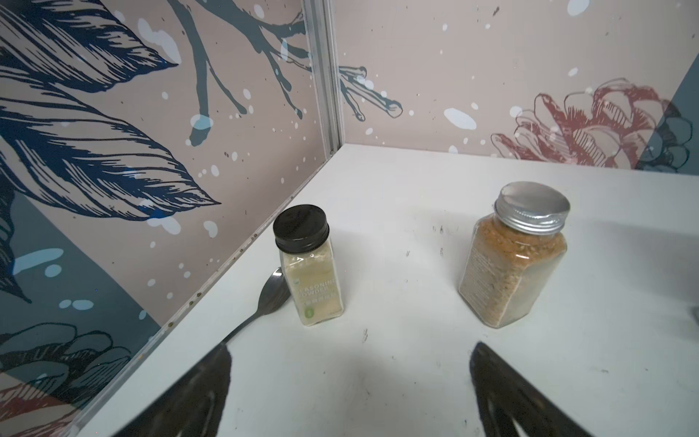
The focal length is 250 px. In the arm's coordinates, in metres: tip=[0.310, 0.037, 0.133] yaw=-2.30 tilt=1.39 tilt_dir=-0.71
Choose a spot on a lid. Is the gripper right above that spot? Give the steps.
Lid: pixel (532, 206)
Going straight down, the gripper lands: below the picture
Offset right in the picture ≈ 0.125 m
Offset up in the picture ≈ 0.089 m
Picture right, in the arm's axes = (cos(yaw), sin(yaw)) = (cos(-2.30), sin(-2.30)) = (-0.666, -0.746)
Picture up, in the arm's axes = (-sin(yaw), cos(yaw)) = (0.746, -0.666)
Move = offset right * picture right + offset up * picture up = 0.125 * (-0.666, -0.746) + 0.089 * (0.746, -0.666) = (-0.017, -0.153) m
Goal = tip + move = (0.310, 0.037) + (-0.017, -0.153) = (0.293, -0.116) m
Length of the move = sqrt((-0.017)^2 + (-0.153)^2) = 0.154 m
Lined up (within 0.02 m)? 0.154 >= 0.02, so no
